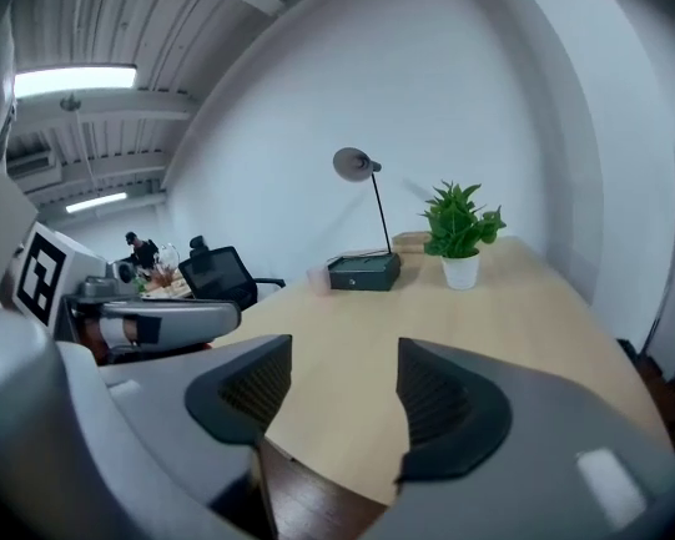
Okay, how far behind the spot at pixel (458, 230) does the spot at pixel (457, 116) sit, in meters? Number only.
0.275
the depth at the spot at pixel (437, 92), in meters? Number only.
0.679
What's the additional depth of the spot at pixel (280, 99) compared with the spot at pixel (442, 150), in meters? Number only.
0.250
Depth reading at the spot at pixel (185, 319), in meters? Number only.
0.101
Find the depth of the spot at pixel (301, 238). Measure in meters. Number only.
1.409
